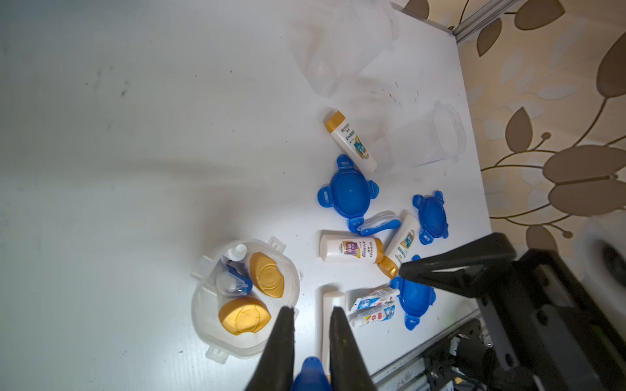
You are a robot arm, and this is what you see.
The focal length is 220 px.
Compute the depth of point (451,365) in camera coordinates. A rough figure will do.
~43 centimeters
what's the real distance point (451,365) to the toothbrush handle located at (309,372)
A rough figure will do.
~53 centimeters
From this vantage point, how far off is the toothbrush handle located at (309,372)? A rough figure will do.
~7 centimeters
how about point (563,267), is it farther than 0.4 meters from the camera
No
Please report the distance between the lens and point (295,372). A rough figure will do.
~6 centimeters
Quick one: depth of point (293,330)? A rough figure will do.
~8 centimeters
